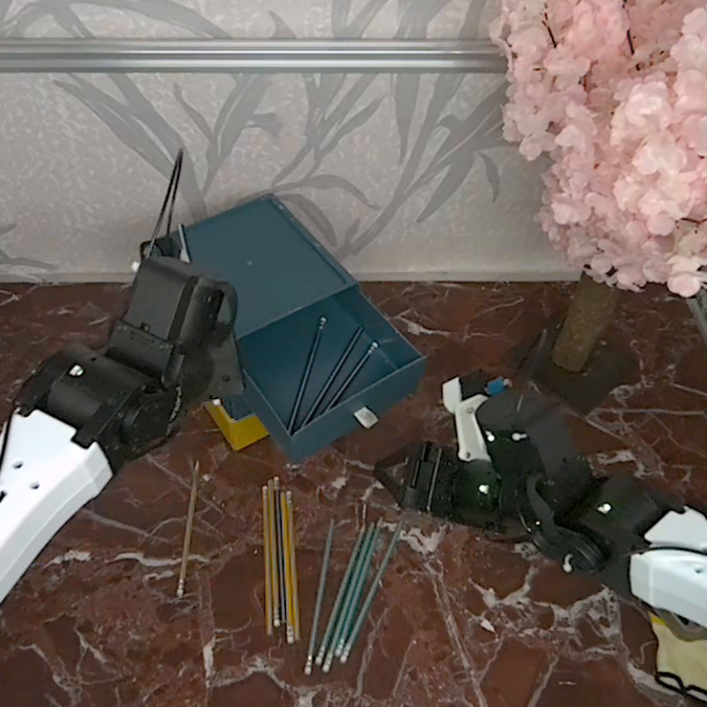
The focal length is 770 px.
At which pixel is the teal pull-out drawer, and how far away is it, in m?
(319, 370), 0.925 m
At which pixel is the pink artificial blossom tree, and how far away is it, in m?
(683, 87), 0.622 m
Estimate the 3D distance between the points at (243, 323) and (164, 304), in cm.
32.8
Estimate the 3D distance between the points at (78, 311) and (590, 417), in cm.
77.3
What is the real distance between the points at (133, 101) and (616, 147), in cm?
62.6
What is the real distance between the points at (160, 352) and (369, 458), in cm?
53.7
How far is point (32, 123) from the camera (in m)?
1.053
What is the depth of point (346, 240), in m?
1.218
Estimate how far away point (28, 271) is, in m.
1.260
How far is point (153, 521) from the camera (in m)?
0.966
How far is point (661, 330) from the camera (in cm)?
117.3
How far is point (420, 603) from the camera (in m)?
0.901
